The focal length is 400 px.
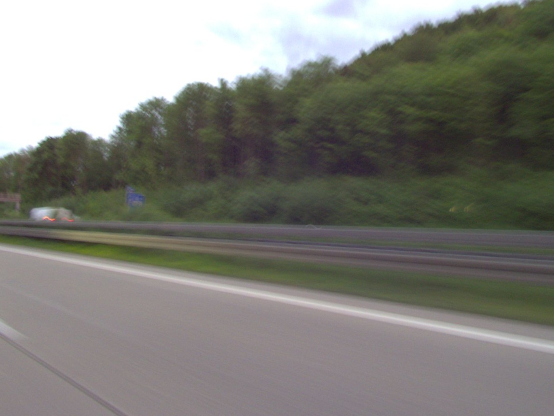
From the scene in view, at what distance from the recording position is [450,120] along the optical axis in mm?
35094

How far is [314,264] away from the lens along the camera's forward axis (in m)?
9.97

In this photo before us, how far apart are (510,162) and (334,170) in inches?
728

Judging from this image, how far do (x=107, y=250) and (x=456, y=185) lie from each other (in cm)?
2954

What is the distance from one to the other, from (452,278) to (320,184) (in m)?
31.7

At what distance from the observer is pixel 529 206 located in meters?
27.3

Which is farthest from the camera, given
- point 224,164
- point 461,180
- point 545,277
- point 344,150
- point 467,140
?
point 224,164

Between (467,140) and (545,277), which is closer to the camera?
(545,277)

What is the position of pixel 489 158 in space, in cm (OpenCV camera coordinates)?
(1862, -424, 3530)

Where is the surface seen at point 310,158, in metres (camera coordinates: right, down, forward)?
(4.46, -6.42, 53.97)

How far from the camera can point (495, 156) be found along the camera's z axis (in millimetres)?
34604

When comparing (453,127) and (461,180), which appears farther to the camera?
(453,127)

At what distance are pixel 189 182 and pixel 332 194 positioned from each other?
101 feet

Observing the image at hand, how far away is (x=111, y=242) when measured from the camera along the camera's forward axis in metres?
14.1

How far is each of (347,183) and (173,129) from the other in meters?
34.5

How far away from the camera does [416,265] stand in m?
6.85

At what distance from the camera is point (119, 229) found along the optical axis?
1462 cm

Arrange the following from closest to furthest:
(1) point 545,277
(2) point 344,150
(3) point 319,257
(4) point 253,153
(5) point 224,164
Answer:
1. (1) point 545,277
2. (3) point 319,257
3. (2) point 344,150
4. (4) point 253,153
5. (5) point 224,164

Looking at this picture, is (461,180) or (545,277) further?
(461,180)

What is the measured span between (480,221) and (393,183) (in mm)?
9592

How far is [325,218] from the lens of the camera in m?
38.8

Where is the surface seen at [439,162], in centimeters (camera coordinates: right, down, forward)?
(1512, -413, 3755)

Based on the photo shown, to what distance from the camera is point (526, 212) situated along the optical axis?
27.9m
